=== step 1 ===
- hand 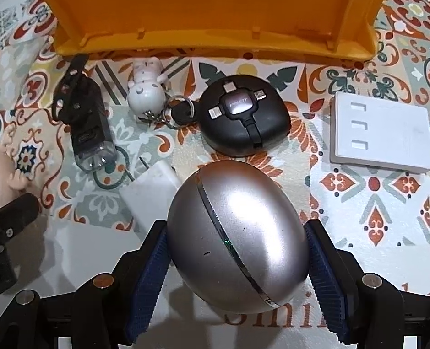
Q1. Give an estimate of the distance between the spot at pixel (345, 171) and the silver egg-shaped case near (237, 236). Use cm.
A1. 11.2 centimetres

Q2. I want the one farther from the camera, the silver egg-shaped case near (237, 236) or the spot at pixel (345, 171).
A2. the spot at pixel (345, 171)

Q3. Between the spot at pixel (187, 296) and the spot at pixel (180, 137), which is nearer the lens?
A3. the spot at pixel (187, 296)

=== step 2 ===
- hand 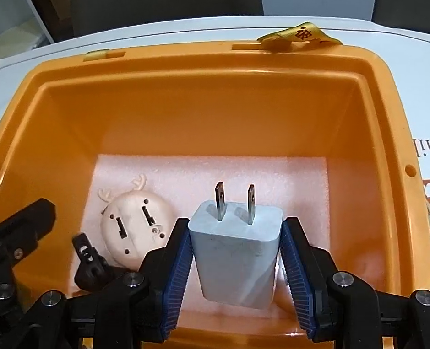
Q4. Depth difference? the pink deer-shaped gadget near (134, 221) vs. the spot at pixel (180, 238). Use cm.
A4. 13.1 centimetres

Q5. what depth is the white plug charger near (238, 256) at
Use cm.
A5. 10.6 centimetres

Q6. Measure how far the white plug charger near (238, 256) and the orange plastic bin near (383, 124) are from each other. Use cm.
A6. 11.4 centimetres

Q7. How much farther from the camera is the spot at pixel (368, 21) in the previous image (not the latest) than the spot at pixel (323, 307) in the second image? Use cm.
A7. 10.8 centimetres

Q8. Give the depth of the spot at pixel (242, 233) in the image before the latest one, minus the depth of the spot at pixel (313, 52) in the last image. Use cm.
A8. -7.0 centimetres

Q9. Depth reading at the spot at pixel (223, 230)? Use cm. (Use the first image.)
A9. 9.6 centimetres

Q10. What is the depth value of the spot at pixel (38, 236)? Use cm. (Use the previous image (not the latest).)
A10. 18.5 centimetres

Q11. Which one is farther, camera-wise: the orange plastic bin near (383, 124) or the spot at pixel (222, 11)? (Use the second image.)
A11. the spot at pixel (222, 11)

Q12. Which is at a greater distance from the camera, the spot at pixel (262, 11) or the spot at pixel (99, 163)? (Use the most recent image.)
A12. the spot at pixel (262, 11)

